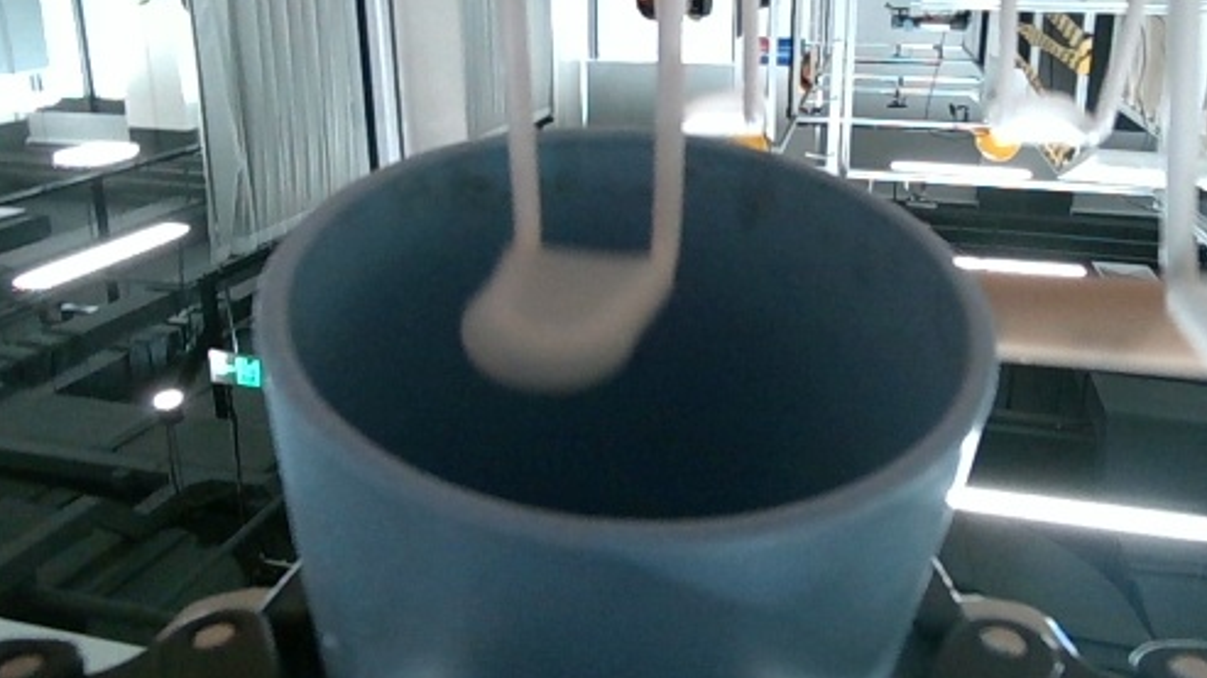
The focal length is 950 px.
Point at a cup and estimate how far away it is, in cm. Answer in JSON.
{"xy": [632, 586], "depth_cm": 8.1}
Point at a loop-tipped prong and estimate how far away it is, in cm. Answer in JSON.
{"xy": [561, 316], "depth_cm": 12.6}
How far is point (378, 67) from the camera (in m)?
0.851
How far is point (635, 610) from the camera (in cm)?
8.2
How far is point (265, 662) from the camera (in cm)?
10.6
